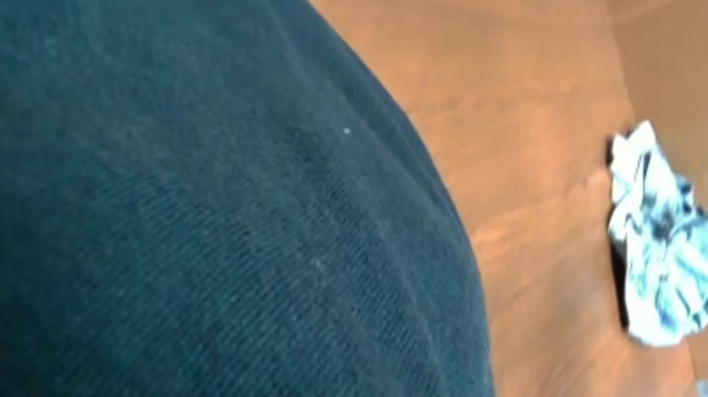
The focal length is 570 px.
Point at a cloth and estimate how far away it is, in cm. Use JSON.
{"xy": [680, 245], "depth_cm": 74.4}
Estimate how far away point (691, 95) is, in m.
0.849
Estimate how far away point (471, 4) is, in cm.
57.3
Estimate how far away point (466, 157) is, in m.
0.521
